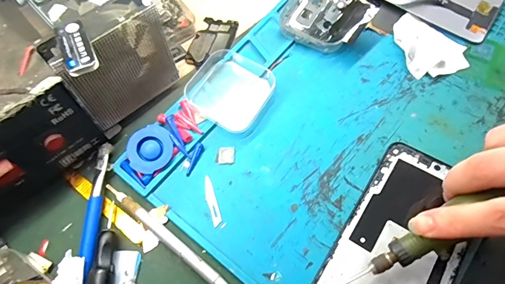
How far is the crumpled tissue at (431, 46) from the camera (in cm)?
31.7
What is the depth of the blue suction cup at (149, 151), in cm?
27.5
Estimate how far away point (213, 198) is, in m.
0.260
